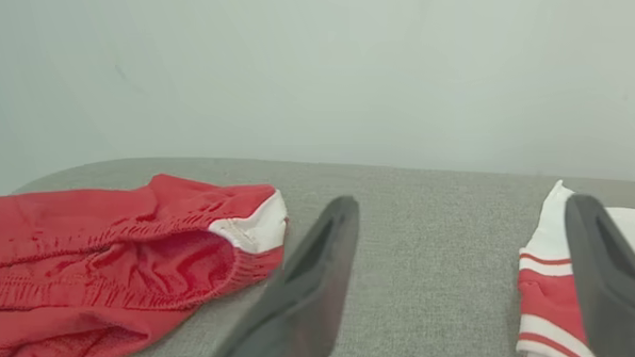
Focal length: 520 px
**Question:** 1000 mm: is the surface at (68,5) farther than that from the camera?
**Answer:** no

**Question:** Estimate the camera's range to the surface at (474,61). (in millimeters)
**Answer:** roughly 536 mm

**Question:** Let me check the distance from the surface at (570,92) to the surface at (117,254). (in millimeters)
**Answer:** roughly 462 mm

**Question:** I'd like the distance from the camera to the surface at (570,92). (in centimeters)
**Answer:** roughly 52.8 cm

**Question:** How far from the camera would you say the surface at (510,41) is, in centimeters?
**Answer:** roughly 52.1 cm

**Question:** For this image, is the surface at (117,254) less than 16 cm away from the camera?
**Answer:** no

